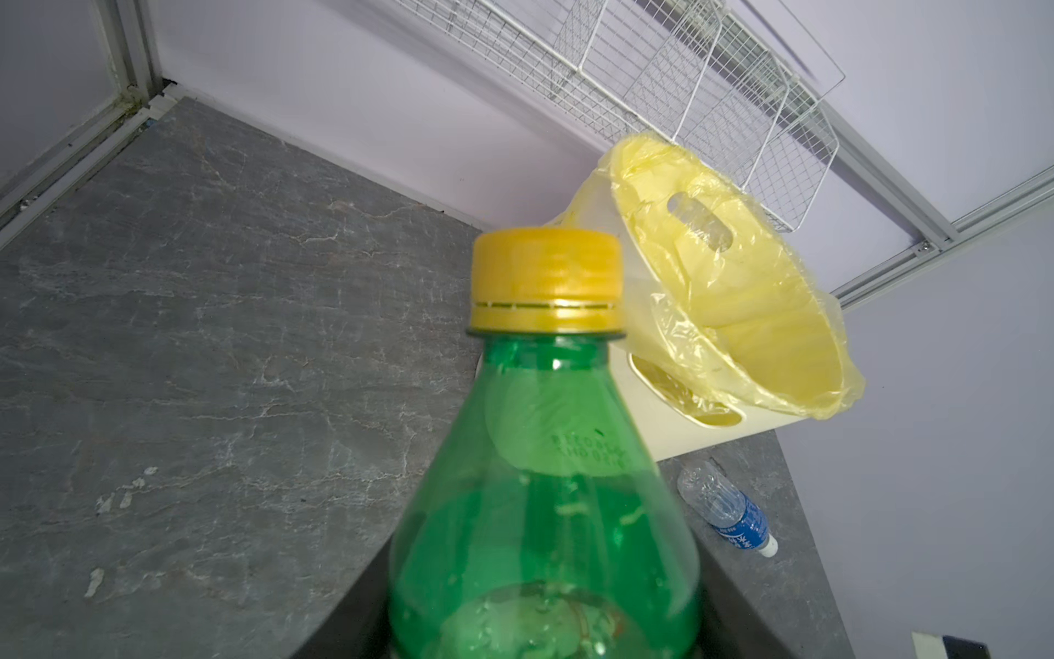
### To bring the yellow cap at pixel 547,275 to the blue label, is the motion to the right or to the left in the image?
Right

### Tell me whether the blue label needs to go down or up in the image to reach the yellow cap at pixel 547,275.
Up

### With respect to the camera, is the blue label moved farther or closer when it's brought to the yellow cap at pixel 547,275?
Closer

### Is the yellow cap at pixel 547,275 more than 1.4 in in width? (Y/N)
N

